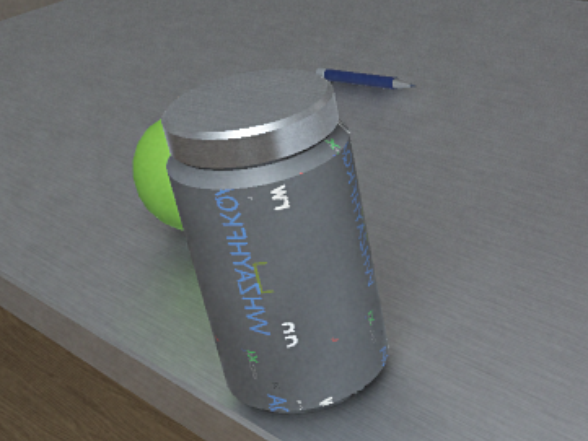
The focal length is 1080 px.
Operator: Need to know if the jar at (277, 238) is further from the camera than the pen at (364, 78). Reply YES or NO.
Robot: NO
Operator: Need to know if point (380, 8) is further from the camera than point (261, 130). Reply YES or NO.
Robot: YES
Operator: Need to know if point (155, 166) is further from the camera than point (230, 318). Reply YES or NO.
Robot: YES
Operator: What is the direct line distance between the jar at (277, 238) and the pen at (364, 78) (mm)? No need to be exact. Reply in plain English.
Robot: Straight line: 381 mm.
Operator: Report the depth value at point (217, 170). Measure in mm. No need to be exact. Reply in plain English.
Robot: Approximately 391 mm.
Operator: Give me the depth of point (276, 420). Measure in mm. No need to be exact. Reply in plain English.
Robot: The camera is 438 mm from point (276, 420).
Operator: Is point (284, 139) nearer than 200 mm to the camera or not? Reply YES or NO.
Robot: NO
